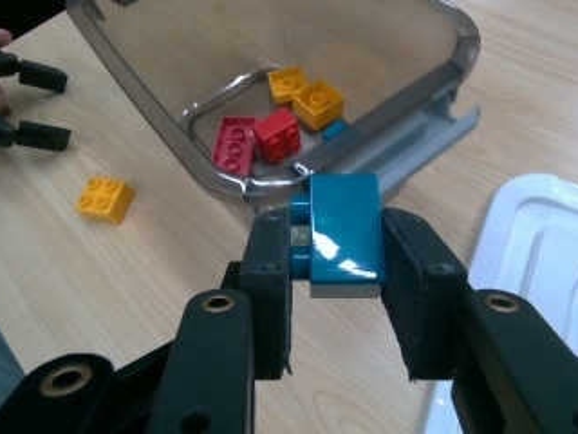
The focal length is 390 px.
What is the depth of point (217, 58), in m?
0.366
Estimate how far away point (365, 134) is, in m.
0.175
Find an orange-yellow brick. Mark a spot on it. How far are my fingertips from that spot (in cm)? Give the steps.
Where the fingertips would meet: pixel (335, 247), depth ≈ 11.2 cm
Orange-yellow brick: pixel (107, 196), depth ≈ 30.9 cm
Forward = object depth - fingertip depth = 30.9 - 11.2 = 19.7 cm
Right of the fingertips ≈ -16.4 cm
Down from the fingertips ≈ -2.6 cm
Total distance = sqrt(forward^2 + right^2 + down^2) = sqrt(19.7^2 + (-16.4)^2 + (-2.6)^2) = 25.8 cm
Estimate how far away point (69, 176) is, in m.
0.349
